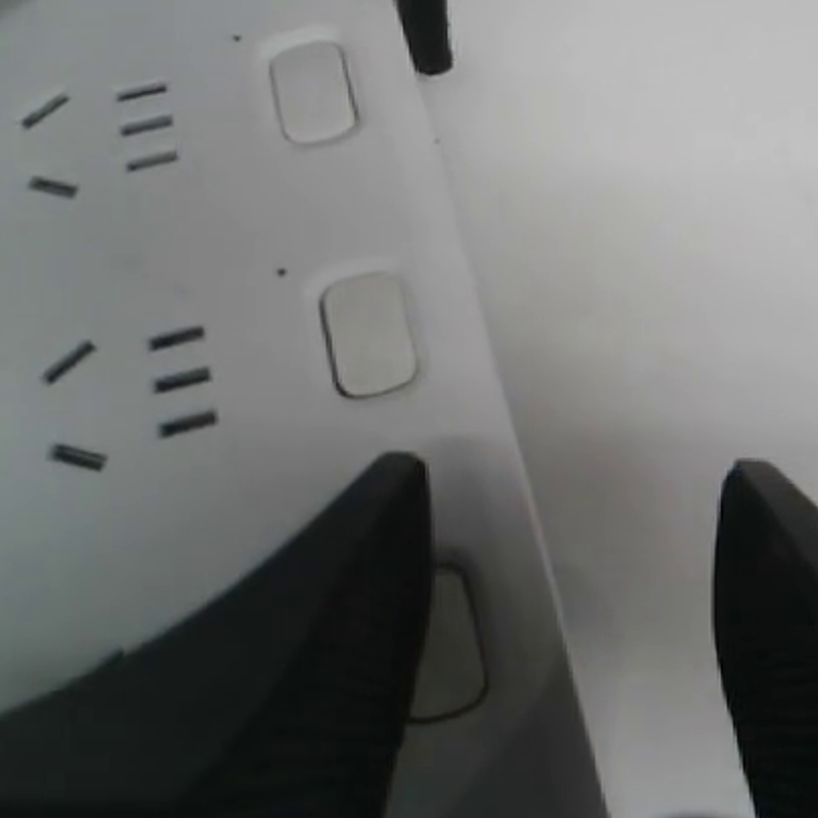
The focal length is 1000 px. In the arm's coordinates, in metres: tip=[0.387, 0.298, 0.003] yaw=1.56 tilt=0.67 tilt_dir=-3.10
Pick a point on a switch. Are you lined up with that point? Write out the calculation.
Switch: at (452, 642)
Spot straight below the gripper: (575, 593)
Offset right in the image ≈ -0.014 m
Offset up in the image ≈ -0.007 m
Image right, in the arm's axes = (cos(yaw), sin(yaw)) = (cos(1.56), sin(1.56)) = (0.011, 1.000)
Image up, in the arm's axes = (-sin(yaw), cos(yaw)) = (-1.000, 0.011)
Move = offset right × image right + offset up × image up = -0.014 × (0.011, 1.000) + (-0.007) × (-1.000, 0.011) = (0.007, -0.014) m
New position = tip + move = (0.387, 0.298) + (0.007, -0.014) = (0.394, 0.284) m
Length of the move = √(0.007² + (-0.014)²) = 0.016 m
Lined up (within 0.02 m)? 0.016 < 0.02, so yes
